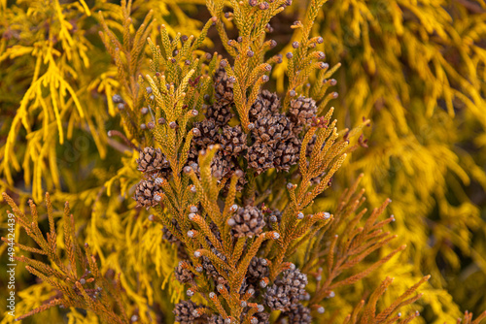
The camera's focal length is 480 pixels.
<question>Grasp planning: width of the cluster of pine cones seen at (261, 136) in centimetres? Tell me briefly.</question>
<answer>Approximately 3.4 cm.</answer>
